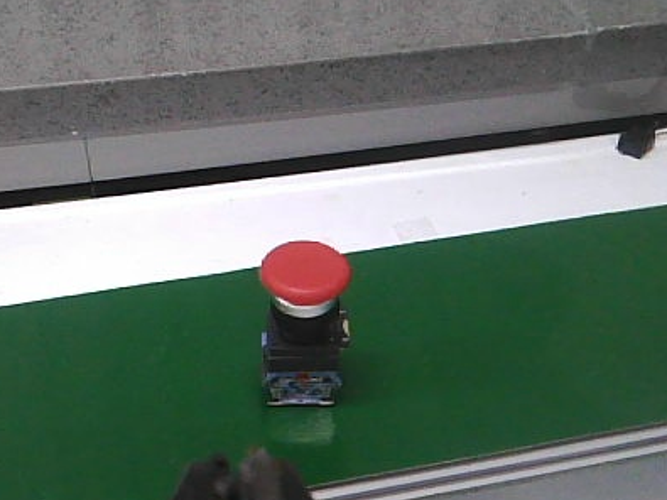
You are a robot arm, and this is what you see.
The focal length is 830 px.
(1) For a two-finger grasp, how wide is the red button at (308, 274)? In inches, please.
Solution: 1.4 inches
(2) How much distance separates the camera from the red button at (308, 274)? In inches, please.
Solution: 13.2 inches
